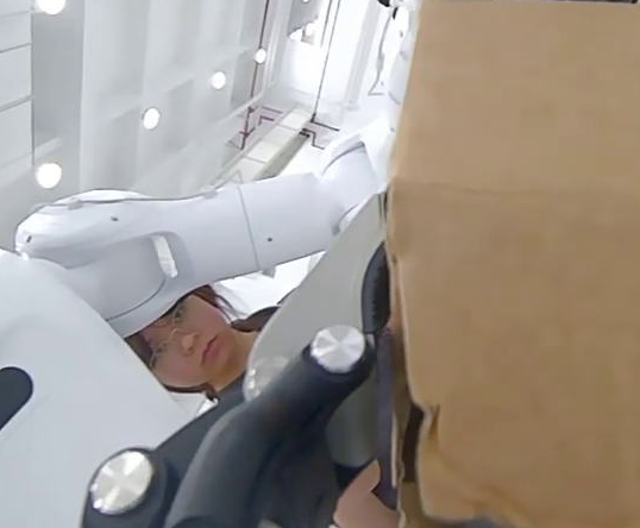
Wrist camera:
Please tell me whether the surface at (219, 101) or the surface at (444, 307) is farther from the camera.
the surface at (219, 101)

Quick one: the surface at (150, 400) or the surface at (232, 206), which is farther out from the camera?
the surface at (232, 206)

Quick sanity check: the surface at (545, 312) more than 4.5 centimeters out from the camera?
yes

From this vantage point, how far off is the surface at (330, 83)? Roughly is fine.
688 centimeters

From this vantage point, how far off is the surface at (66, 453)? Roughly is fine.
35 centimeters

